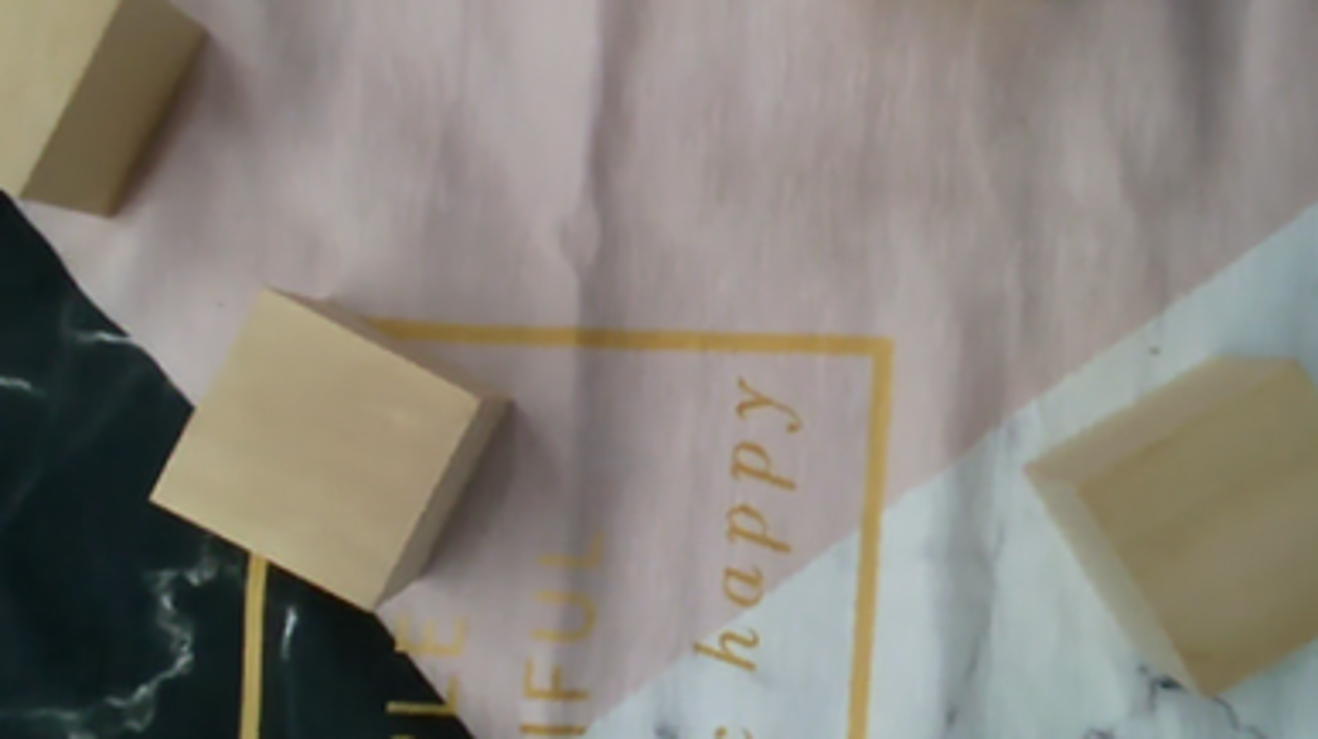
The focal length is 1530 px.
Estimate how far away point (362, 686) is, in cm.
42.6
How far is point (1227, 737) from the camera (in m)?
0.419
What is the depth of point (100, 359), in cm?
42.8
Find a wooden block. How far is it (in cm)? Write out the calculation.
Position in the image: (1227, 522)
Opposite edges: (1154, 394), (1300, 645)
Apparent size = √((1300 - 1154)² + (645 - 394)²) = 290 px
Real size ≈ 7.0 cm
Depth = focal length · real size / apparent size = 1530 · 7.0 / 290 = 36.9 cm
